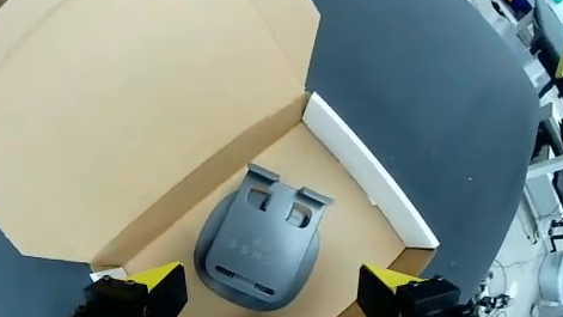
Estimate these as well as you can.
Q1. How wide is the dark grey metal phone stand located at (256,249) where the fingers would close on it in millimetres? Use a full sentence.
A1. The real-world width of the dark grey metal phone stand located at (256,249) is close to 80 millimeters.

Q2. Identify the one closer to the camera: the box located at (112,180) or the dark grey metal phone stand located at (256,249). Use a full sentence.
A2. Of the box located at (112,180) and the dark grey metal phone stand located at (256,249), nearest the camera position is the box.

